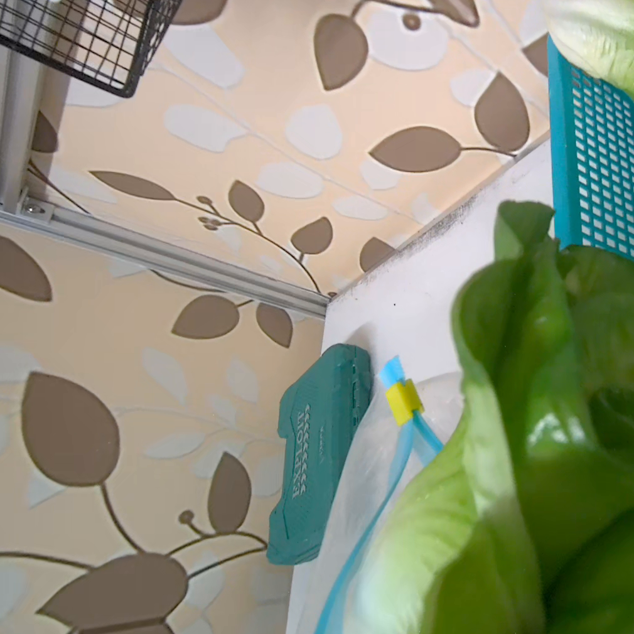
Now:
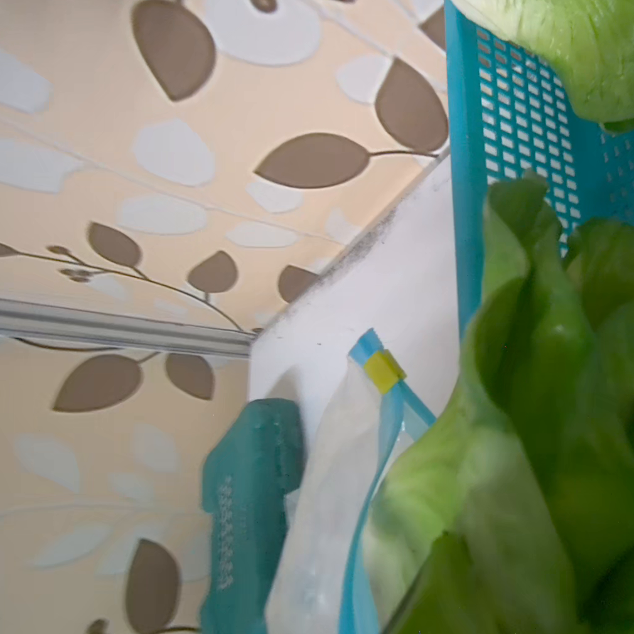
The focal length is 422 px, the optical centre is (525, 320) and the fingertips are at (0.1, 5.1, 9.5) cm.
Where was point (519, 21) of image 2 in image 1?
[611, 64]
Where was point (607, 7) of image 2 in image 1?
out of view
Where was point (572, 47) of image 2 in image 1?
out of view
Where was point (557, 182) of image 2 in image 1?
[626, 188]
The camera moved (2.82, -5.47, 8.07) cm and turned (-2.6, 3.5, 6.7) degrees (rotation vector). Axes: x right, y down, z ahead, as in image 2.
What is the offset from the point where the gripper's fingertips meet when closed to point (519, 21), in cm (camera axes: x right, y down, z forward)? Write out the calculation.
Match in image 1: (611, 64)
Lens distortion: small, but non-square pixels can throw off triangulation
Estimated depth: about 22.7 cm
Right of the camera: about -0.4 cm
Down from the camera: about -15.0 cm
From the fingertips = (right, down, depth) - fingertips = (-0.4, -15.0, 22.7) - (0.1, 5.1, 9.5) = (-0.5, -20.1, 13.2) cm
Between the fingers? no
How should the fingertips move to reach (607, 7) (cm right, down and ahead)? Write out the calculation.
Match in image 1: out of view, so can't triangulate
Estimated depth: about 19.8 cm
Right of the camera: about 3.8 cm
Down from the camera: about -13.7 cm
From the fingertips = (right, down, depth) - fingertips = (3.8, -13.7, 19.8) - (0.1, 5.1, 9.5) = (3.7, -18.8, 10.3) cm
Between the fingers? no
